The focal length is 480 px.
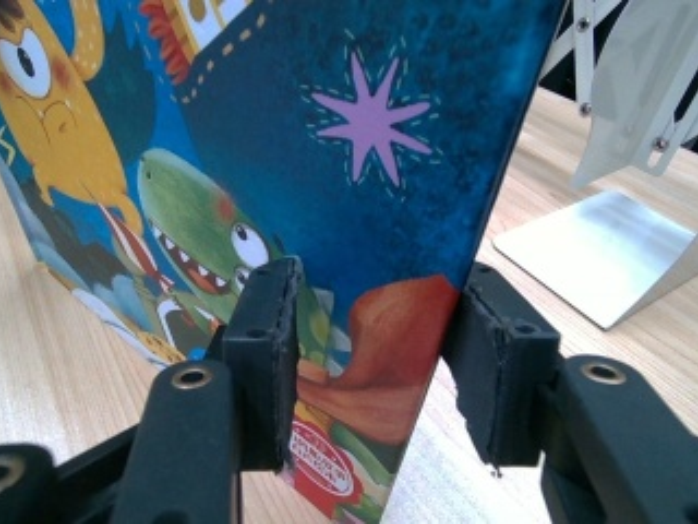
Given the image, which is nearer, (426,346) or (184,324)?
(426,346)

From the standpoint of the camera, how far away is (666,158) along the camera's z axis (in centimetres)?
33.7

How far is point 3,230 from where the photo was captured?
264 millimetres

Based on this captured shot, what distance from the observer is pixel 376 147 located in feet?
0.248

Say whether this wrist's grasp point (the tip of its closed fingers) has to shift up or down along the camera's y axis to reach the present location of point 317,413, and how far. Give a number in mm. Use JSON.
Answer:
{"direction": "down", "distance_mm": 35}

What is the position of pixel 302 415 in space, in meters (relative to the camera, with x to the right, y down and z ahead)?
(-0.014, 0.045, 0.139)

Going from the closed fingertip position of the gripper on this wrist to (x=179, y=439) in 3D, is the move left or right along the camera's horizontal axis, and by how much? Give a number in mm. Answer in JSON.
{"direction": "left", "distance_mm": 24}

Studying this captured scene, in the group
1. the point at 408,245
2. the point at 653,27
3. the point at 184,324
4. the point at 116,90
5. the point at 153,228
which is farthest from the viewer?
the point at 653,27

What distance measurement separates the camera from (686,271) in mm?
270

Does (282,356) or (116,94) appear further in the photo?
(116,94)

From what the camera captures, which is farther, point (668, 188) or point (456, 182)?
point (668, 188)

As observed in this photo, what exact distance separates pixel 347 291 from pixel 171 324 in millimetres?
112

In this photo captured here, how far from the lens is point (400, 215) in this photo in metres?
0.079

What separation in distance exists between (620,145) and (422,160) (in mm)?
317

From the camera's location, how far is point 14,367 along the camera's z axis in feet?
0.653

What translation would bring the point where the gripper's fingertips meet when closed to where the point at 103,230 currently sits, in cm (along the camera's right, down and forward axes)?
(-9.8, -1.9, 6.4)

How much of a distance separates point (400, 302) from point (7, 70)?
6.51 inches

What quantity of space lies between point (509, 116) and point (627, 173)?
0.386 meters

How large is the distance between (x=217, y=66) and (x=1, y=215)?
0.864ft

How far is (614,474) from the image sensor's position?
0.174ft

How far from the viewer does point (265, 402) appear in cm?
7.2

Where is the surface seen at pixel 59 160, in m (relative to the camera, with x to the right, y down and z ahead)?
(-0.107, -0.038, 0.170)

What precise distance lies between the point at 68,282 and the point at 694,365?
0.312m

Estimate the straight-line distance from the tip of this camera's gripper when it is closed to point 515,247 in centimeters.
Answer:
20.8

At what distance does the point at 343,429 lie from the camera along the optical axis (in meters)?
0.123

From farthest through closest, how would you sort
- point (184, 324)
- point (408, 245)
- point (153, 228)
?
point (184, 324), point (153, 228), point (408, 245)

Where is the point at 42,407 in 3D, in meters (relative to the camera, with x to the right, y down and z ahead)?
(-0.125, 0.059, 0.187)
